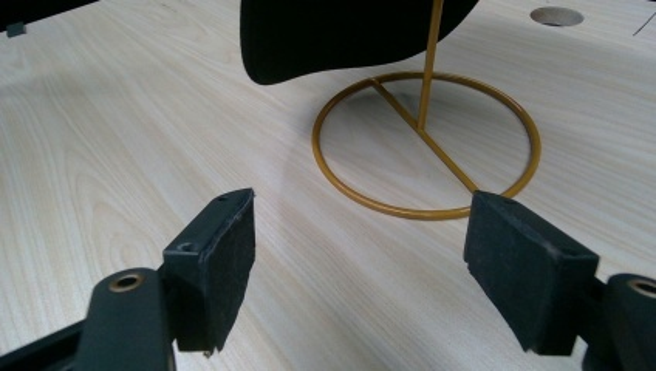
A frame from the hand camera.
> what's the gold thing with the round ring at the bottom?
It's a gold wire stand with a circular base, a crossbar and an upright rod.
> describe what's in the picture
Two black gripper fingers are spread over a pale wood-grain surface, with a gold wire stand and a curved black object ahead of them.
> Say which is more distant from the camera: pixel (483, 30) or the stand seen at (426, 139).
From the camera's viewpoint, the farther of pixel (483, 30) and the stand seen at (426, 139) is pixel (483, 30).
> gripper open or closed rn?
Open, jaws apart
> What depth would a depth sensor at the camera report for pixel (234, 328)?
The distance between the lens and pixel (234, 328) is 16.8 centimeters.
